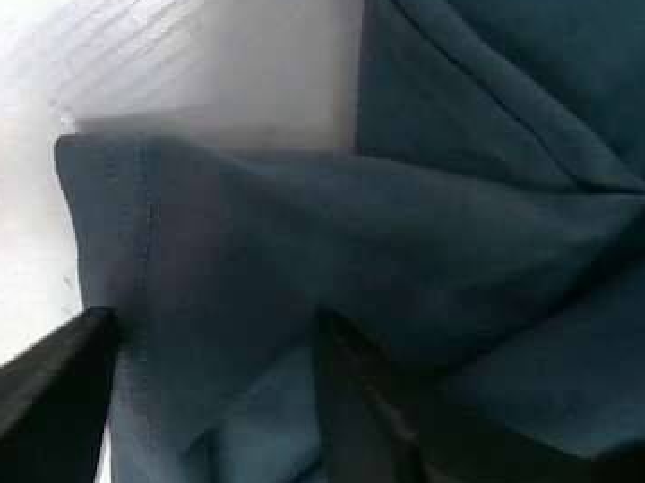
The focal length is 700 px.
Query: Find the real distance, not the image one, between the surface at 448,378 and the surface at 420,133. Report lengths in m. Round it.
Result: 0.05
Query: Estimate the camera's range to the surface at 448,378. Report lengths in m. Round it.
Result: 0.14
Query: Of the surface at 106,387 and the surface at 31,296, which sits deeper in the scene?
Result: surface at 31,296
